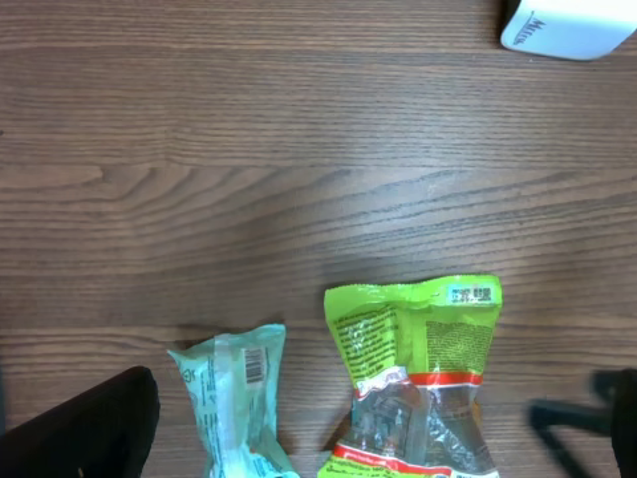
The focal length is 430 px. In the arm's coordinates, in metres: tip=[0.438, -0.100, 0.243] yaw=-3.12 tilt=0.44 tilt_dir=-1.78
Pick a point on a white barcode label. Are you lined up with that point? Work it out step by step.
White barcode label: at (254, 353)
Where the gripper would land: (343, 273)
Error right in the picture ≈ -0.066 m
Error up in the picture ≈ -0.058 m
Picture right, in the arm's axes = (cos(yaw), sin(yaw)) = (cos(-3.12), sin(-3.12)) = (-1.000, -0.022)
Picture up, in the arm's axes = (-sin(yaw), cos(yaw)) = (0.022, -1.000)
Move = error right × picture right + error up × picture up = -0.066 × (-1.000, -0.022) + (-0.058) × (0.022, -1.000) = (0.065, 0.059) m
New position = tip + move = (0.438, -0.100) + (0.065, 0.059) = (0.503, -0.041) m
Length of the move = √(0.065² + 0.059²) = 0.088 m
Lined up (within 0.02 m)? 0.088 ≥ 0.02, so no
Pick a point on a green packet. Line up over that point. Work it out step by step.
Green packet: at (227, 365)
Where the gripper would land: (343, 273)
Error right in the picture ≈ -0.083 m
Error up in the picture ≈ -0.063 m
Picture right, in the arm's axes = (cos(yaw), sin(yaw)) = (cos(-3.12), sin(-3.12)) = (-1.000, -0.022)
Picture up, in the arm's axes = (-sin(yaw), cos(yaw)) = (0.022, -1.000)
Move = error right × picture right + error up × picture up = -0.083 × (-1.000, -0.022) + (-0.063) × (0.022, -1.000) = (0.082, 0.065) m
New position = tip + move = (0.438, -0.100) + (0.082, 0.065) = (0.520, -0.035) m
Length of the move = √(0.082² + 0.065²) = 0.105 m
Lined up already (within 0.02 m)? 0.105 ≥ 0.02, so no
